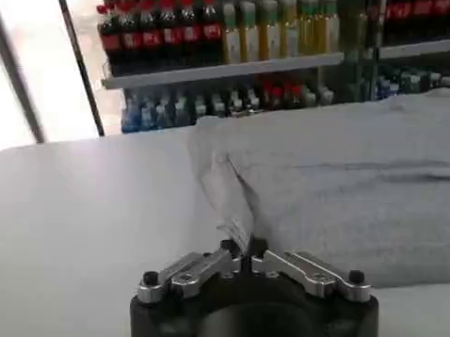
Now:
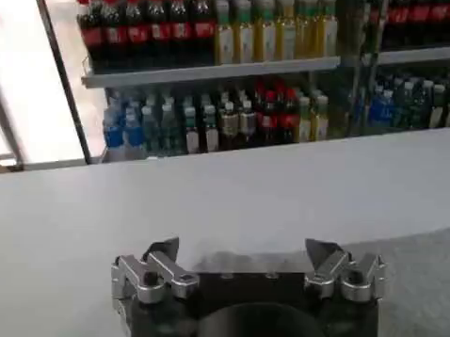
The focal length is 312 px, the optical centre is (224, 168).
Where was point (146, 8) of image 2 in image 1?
[158, 14]
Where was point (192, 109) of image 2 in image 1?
[203, 107]
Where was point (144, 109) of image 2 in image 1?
[158, 108]
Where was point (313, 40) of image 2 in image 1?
[316, 37]
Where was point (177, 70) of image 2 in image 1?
[188, 70]
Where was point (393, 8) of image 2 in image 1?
[395, 4]
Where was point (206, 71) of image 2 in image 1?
[216, 70]
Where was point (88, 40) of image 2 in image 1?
[107, 45]
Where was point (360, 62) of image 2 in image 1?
[363, 57]
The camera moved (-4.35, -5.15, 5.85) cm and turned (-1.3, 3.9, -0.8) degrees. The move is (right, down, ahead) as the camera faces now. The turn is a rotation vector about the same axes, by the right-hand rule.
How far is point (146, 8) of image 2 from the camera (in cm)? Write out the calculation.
In image 1: (158, 14)
Lens distortion: small
With the camera's turn undone = (158, 14) rotated by (1.3, -3.9, 0.8) degrees = (137, 1)
Disparity in x = 137 - 146 = -9 px, too small to triangulate
Estimated depth ~ 98.4 cm
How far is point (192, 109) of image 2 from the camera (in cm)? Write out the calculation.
In image 1: (203, 107)
Lens distortion: small
With the camera's turn undone = (203, 107) rotated by (1.3, -3.9, 0.8) degrees = (182, 99)
Disparity in x = 182 - 192 = -10 px
Pixels from centre = 182 - 224 = -42 px
Depth = (focal length * move right - pixels from centre * move ahead) / disparity = (312 * (-4.35) - (-42) * 5.85) / (-10) = (-1357.2 - (-245.7)) / (-10) = -1111.5 / (-10) = 111.2 cm
